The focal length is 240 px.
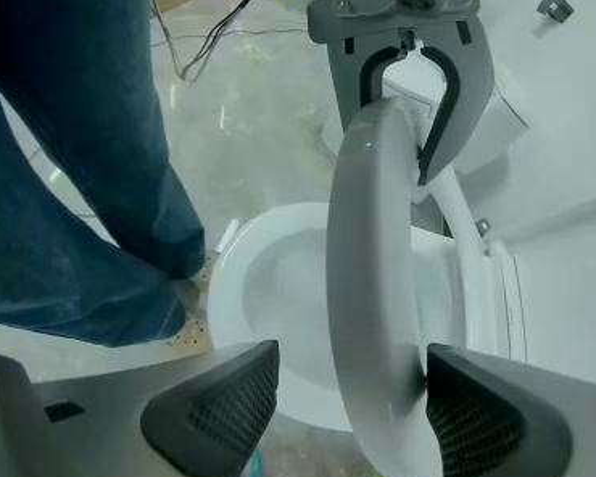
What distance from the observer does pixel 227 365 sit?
8.9cm

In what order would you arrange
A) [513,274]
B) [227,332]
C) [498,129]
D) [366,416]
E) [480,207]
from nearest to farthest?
[366,416] < [227,332] < [513,274] < [498,129] < [480,207]

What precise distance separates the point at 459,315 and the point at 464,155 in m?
0.672

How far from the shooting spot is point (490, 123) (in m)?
0.584

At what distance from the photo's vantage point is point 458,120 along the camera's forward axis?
0.376 ft

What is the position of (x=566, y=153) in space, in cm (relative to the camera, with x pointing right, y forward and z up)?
(88.3, 47.5, 27.8)

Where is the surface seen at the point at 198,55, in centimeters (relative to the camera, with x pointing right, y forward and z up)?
(-57.1, 109.0, 94.2)

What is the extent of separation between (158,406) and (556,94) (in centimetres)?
131.0

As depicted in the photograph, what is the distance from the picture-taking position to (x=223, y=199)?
82.3cm

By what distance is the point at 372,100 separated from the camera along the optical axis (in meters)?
0.140

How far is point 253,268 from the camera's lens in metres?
0.341

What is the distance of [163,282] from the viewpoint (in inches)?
21.08

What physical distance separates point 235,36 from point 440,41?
167.7cm

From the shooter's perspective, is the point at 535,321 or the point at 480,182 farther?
the point at 480,182

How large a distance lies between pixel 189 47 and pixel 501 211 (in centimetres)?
173.9

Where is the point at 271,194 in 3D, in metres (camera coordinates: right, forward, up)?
(-0.098, 0.874, 0.157)

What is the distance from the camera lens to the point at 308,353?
491mm

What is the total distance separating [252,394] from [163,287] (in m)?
0.519

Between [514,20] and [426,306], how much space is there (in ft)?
6.487

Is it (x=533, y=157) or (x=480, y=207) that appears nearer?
(x=533, y=157)

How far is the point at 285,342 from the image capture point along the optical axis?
0.471 meters

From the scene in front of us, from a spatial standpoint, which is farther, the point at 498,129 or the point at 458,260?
the point at 498,129

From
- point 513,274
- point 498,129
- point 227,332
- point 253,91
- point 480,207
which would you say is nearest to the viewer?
point 227,332
